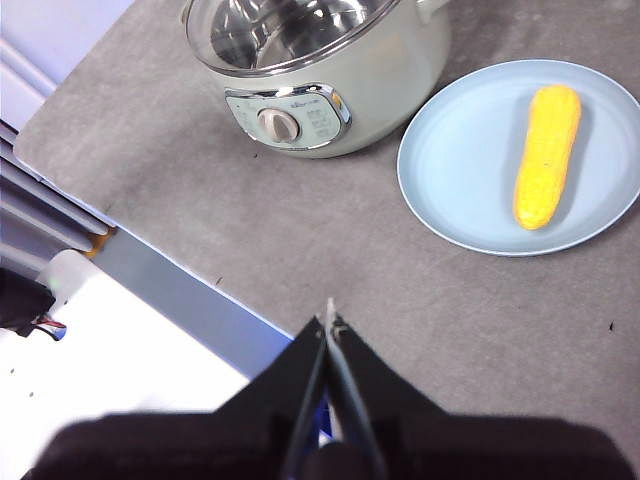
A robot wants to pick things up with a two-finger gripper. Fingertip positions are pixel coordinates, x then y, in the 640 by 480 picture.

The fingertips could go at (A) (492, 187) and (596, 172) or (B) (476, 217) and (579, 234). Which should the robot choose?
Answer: A

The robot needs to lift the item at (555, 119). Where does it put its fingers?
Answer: [[509, 165], [583, 168]]

